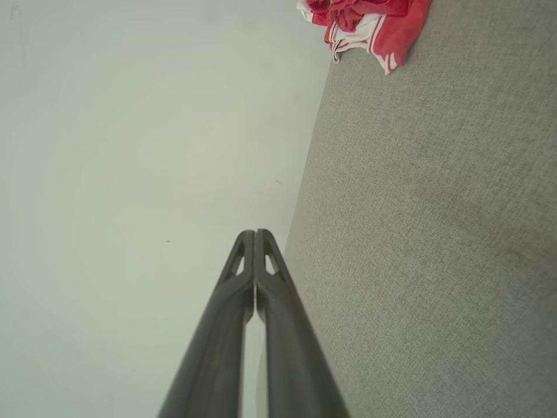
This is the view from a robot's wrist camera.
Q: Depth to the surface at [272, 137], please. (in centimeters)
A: Approximately 61.9 centimeters.
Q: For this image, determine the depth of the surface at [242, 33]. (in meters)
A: Approximately 0.543 meters.
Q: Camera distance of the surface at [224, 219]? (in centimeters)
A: Approximately 67.5 centimeters.
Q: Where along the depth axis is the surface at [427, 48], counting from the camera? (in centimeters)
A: Approximately 20.9 centimeters.
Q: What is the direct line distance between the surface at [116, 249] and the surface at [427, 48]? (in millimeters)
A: Approximately 710 millimeters.
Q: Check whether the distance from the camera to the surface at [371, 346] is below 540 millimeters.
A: Yes.
